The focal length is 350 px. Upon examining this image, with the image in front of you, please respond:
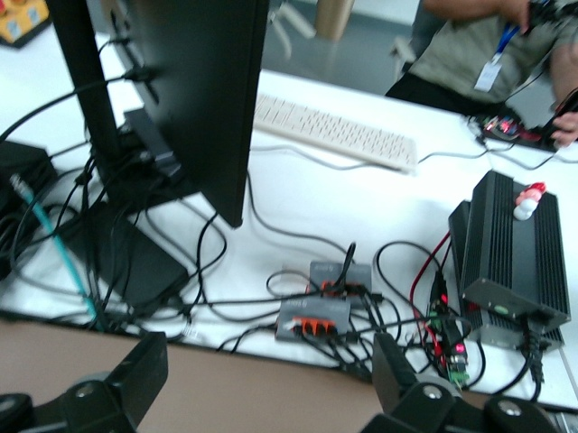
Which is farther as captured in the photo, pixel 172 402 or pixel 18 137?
pixel 18 137

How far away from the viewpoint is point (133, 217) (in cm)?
54.2

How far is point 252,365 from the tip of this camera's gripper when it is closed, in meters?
0.303

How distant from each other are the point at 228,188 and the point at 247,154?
0.060 m

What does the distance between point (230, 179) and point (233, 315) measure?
21.1cm

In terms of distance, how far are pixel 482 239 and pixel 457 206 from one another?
0.538 ft

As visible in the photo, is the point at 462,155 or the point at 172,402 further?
the point at 462,155

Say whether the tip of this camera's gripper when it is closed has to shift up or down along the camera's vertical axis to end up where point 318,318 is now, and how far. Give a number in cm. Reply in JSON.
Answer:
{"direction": "down", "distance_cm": 6.6}

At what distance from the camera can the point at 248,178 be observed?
2.103 feet

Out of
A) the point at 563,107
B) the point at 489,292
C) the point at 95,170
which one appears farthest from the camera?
the point at 563,107

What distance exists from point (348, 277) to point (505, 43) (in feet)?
3.419

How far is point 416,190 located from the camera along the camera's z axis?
702 mm

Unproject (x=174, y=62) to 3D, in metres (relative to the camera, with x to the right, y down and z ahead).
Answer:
(-0.118, -0.159, 0.350)

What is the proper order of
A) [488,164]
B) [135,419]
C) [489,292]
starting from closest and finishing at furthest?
1. [135,419]
2. [489,292]
3. [488,164]

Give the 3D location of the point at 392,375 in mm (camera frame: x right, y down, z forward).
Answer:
(34, 53, 118)

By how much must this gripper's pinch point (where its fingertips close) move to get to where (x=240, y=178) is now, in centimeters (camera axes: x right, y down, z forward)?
(-4.0, -10.4, 18.1)

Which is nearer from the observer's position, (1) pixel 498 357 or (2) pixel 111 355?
(2) pixel 111 355

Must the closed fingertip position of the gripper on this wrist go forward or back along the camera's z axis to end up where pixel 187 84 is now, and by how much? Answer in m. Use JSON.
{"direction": "forward", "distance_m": 0.184}

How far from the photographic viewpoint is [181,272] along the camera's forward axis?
0.471m

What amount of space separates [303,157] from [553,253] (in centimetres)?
44.0

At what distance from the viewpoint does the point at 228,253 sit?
53.7 centimetres

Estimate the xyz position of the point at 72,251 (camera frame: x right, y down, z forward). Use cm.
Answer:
(-29.6, 4.2, 47.0)

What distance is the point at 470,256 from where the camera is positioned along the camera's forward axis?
500 millimetres

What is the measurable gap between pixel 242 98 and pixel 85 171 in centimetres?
37.7

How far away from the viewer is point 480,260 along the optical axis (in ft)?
1.519

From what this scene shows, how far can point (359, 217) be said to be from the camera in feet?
2.064

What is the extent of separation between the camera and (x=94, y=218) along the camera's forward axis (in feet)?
1.628
